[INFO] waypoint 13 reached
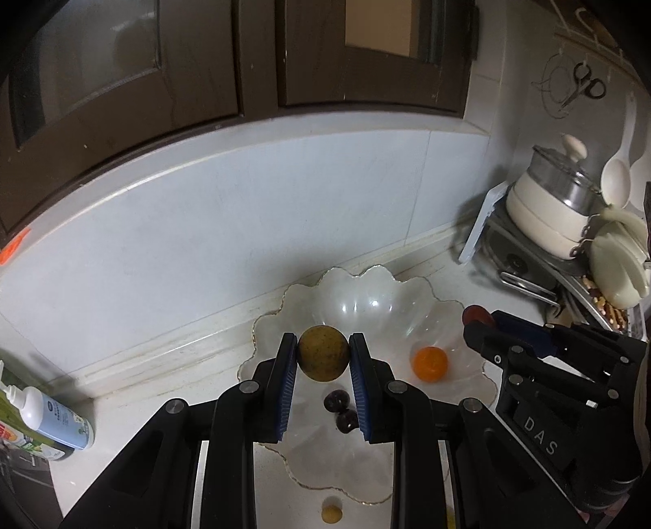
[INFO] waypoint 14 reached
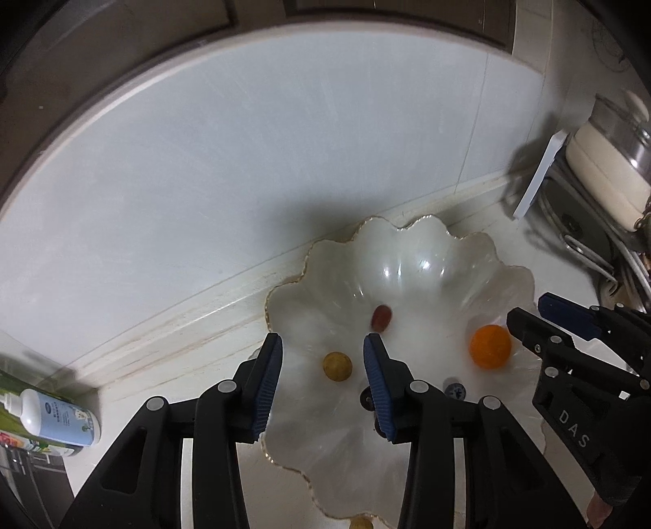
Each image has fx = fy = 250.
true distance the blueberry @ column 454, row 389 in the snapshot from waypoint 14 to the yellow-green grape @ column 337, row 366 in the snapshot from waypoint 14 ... 11 cm.
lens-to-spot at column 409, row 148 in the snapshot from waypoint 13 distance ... 26 cm.
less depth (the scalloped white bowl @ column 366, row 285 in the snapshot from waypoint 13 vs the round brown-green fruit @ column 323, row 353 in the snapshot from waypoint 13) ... The round brown-green fruit.
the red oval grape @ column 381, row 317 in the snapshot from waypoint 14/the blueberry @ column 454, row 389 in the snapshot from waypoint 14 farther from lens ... The red oval grape.
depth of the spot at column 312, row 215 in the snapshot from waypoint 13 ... 26 cm.
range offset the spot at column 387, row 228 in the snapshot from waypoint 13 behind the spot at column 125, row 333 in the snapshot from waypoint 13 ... 12 cm.
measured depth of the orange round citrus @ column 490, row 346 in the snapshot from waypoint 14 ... 19 cm.
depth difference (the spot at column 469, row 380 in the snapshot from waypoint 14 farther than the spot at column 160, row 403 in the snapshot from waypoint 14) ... 14 cm.
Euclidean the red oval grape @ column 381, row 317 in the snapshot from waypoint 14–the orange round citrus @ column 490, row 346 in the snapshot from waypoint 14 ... 11 cm.
